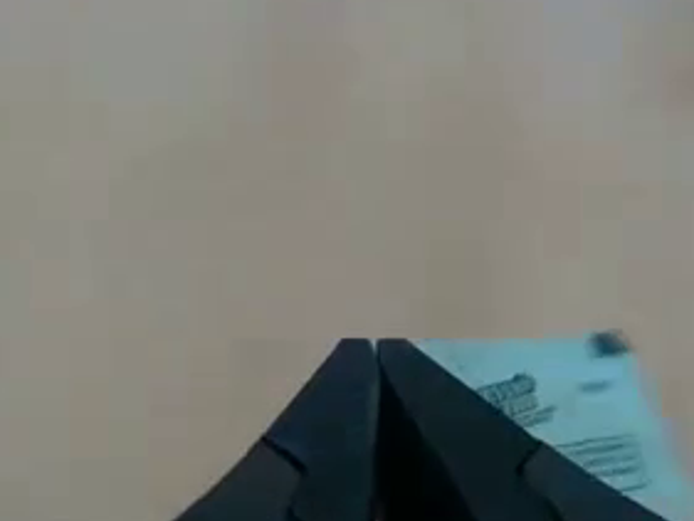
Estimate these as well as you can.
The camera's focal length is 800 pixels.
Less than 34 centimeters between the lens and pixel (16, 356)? Yes.
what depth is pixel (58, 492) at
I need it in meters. 0.218 meters.
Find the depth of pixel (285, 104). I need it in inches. 10.5 inches.
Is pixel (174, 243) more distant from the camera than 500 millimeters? No.
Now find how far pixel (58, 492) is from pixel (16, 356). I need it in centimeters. 4.1 centimeters.
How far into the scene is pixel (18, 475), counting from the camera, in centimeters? 21.8 centimeters.
